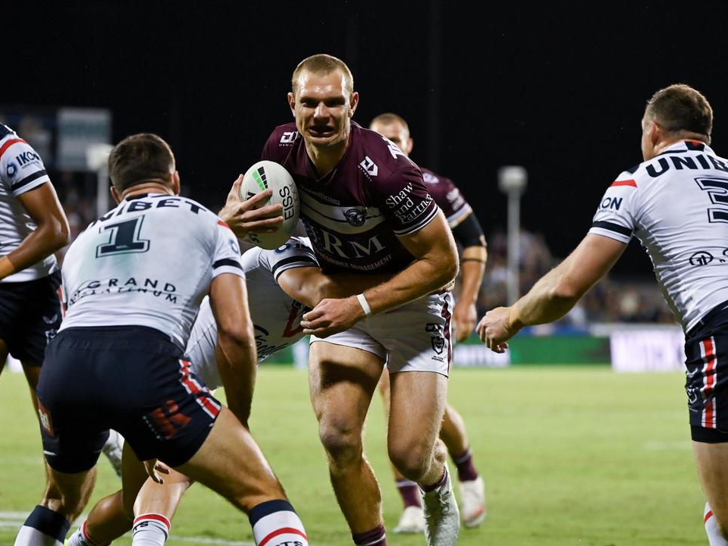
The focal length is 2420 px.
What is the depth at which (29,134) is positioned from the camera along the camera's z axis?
68.4 m

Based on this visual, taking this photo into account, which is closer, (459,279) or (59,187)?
(459,279)

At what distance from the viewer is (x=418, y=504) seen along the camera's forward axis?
1670 centimetres

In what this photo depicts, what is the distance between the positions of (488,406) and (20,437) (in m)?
11.3

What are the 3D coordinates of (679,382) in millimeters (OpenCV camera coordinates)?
(6587, 2285, 50567)

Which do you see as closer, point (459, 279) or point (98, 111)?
point (459, 279)

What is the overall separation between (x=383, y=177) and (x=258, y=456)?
9.44ft

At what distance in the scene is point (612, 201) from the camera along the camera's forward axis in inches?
424

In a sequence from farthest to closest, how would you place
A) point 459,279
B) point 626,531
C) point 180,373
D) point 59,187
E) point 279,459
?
point 59,187 > point 459,279 > point 279,459 > point 626,531 > point 180,373

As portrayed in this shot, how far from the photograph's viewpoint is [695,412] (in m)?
10.7

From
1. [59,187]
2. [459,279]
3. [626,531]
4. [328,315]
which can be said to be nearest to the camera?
[328,315]

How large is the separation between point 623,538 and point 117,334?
21.8 feet

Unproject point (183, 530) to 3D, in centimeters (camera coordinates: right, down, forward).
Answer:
(-119, 169, 1595)

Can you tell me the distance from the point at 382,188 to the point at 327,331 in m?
0.83

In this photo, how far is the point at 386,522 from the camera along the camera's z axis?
17.5m

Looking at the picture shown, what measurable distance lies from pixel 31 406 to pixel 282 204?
24400 mm

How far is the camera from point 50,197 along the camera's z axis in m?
14.2

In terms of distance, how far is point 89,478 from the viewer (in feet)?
41.7

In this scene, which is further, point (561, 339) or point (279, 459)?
point (561, 339)

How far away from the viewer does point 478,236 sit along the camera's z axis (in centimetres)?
1858

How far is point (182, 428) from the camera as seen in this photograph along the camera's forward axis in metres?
9.50

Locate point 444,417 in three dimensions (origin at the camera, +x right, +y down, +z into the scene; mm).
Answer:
(579, 1035, 17375)

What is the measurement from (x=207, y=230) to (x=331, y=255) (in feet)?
10.9
